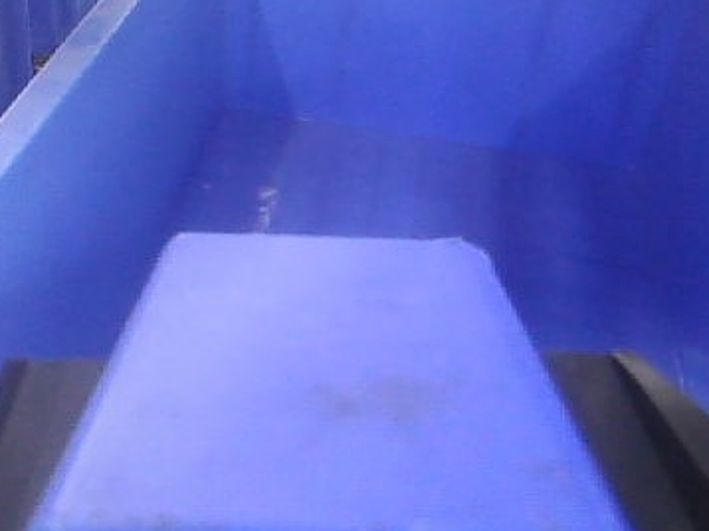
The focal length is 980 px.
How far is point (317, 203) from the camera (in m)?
0.625
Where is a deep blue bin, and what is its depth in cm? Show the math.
Pixel: (329, 464)
Opposite edges: (68, 448), (585, 448)
Apparent size = 585 − 68 = 517 px
True size ≈ 3.8 cm
Depth = focal length × true size / apparent size = 980 × 3.8 / 517 = 7.2 cm
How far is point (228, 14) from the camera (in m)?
0.678
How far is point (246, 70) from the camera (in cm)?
69.6
